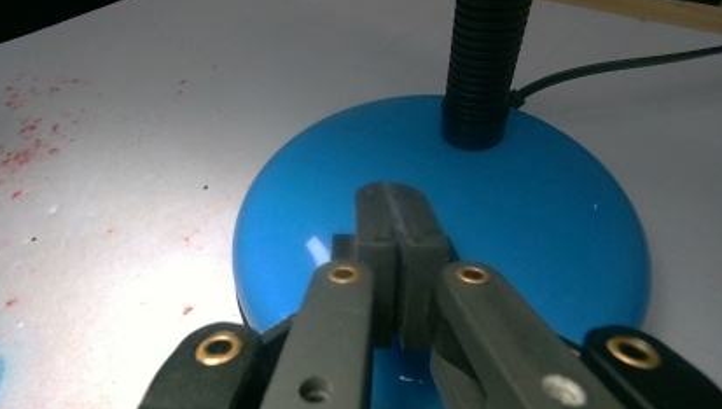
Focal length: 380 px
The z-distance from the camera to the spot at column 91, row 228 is 16.7cm.
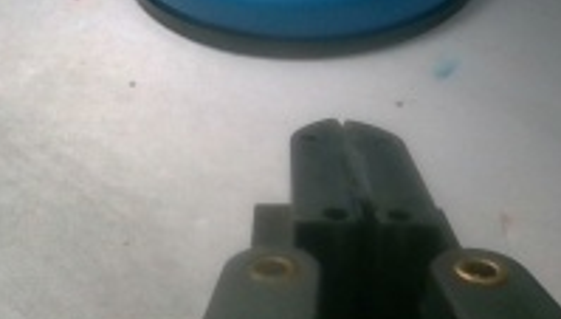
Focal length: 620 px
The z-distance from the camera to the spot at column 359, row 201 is 8.1cm.
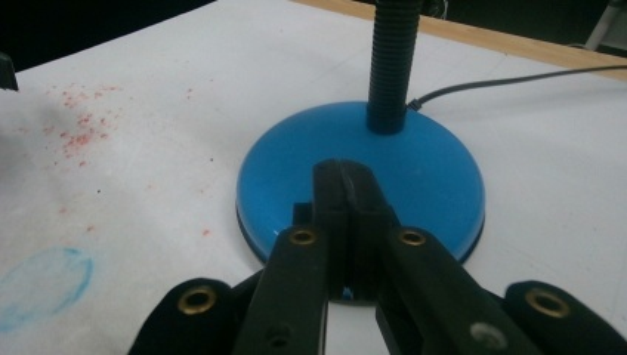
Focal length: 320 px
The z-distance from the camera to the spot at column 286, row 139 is 20.0cm.
